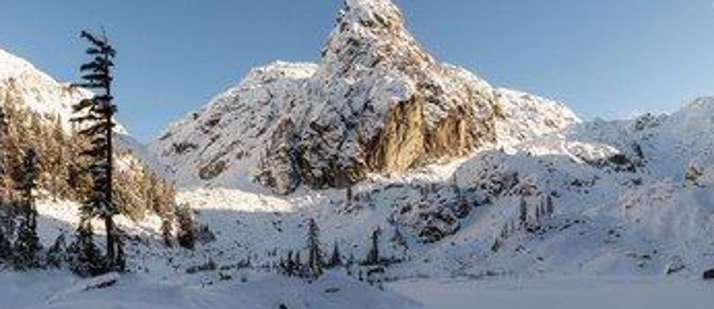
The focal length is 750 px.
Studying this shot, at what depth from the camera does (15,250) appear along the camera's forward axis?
164ft

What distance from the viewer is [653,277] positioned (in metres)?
77.5

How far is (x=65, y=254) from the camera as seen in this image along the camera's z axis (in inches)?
2467

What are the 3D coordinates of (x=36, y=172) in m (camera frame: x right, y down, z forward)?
(-26.55, 1.35, 64.03)

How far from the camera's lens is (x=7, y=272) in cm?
3179

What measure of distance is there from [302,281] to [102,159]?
11.8 m

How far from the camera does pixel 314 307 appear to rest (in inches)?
1265

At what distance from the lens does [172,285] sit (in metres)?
27.1

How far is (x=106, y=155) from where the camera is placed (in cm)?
3633

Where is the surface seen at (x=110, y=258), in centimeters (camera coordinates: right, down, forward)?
(-1149, 482, 3617)

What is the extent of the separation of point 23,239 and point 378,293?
103ft

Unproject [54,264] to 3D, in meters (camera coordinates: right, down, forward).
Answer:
(-19.25, 6.97, 49.62)

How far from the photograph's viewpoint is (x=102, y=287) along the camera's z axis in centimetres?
2627

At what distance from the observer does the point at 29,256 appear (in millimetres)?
50329
